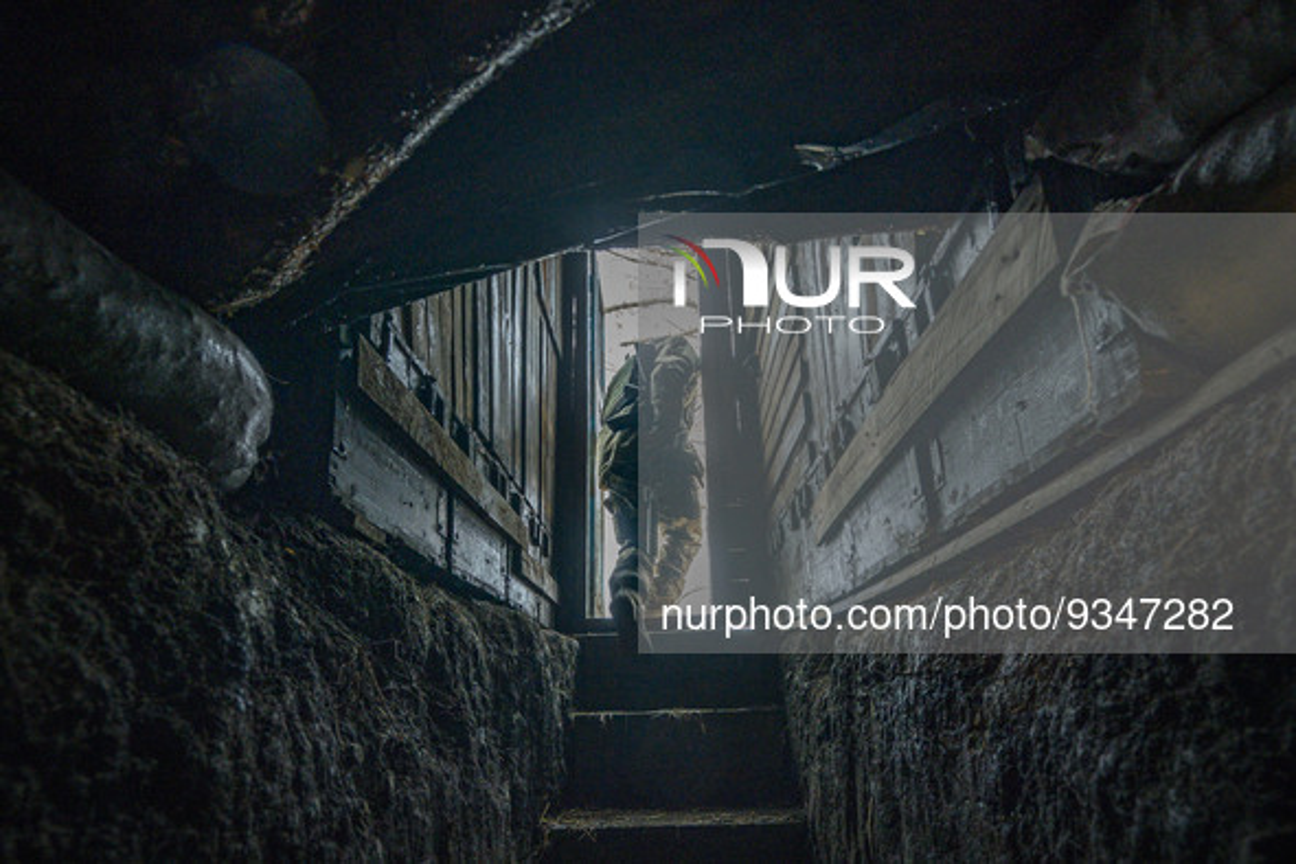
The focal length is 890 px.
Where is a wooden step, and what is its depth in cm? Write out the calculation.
Pixel: (680, 759)
Opposite edges: (569, 759), (790, 757)
Apparent size = sqrt((790 - 569)^2 + (759 - 757)^2) = 221 px
Real size ≈ 71.4 cm
Distance from the camera = focal length * real size / apparent size = 890 * 71.4 / 221 = 287.5 cm
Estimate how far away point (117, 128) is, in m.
1.107
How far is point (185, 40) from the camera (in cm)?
107.9
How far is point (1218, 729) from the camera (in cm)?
100.2
